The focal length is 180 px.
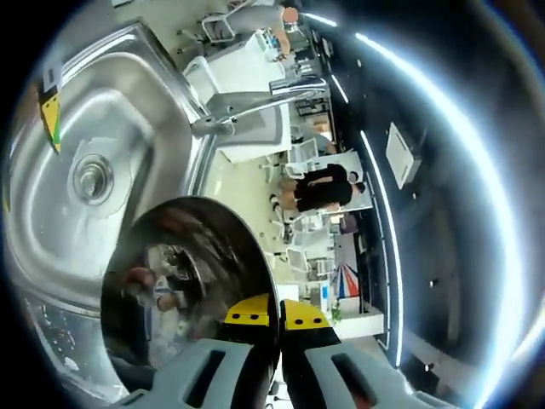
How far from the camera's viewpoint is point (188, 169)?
0.35 metres

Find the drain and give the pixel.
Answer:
[91,176]

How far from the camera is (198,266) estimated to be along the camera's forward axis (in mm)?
168

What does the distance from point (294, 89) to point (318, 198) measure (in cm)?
277.1

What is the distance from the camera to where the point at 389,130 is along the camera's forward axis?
275.3cm

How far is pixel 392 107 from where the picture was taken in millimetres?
2381

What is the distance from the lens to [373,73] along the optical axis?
2.46 m

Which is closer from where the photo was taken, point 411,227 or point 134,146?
point 134,146

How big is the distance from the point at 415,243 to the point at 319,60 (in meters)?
5.73

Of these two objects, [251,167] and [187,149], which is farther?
[251,167]

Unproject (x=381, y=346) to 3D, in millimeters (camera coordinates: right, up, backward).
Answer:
(2589, -3500, -3084)

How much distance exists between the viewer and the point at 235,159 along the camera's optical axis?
198.2 cm

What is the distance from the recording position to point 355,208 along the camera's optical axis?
3.98 metres

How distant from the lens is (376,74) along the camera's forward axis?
236.7cm

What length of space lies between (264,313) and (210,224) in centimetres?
9.3

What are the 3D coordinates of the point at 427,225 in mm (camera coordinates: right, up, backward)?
(2329, -240, -2156)

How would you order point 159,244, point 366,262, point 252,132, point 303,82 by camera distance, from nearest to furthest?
point 159,244 < point 303,82 < point 252,132 < point 366,262

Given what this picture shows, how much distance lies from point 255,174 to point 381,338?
5.14 m
